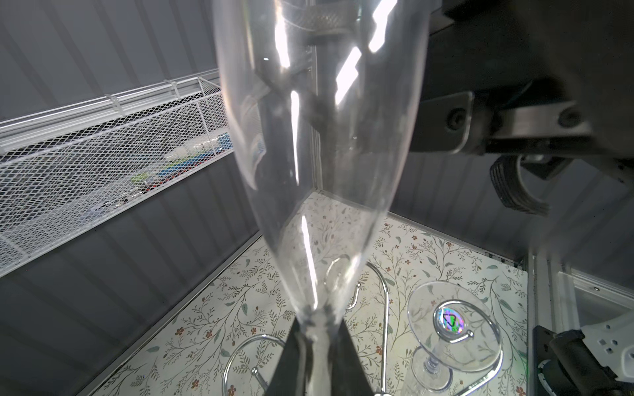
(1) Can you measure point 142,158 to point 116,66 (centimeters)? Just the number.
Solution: 15.7
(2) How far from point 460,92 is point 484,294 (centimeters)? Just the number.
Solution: 64.5
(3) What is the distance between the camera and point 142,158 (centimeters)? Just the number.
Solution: 35.1
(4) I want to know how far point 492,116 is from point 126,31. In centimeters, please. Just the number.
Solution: 52.4
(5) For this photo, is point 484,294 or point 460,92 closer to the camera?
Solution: point 460,92
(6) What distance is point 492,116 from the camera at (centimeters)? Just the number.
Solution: 8.2
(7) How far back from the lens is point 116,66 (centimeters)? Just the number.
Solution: 36.7
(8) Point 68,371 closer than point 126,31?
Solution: No.
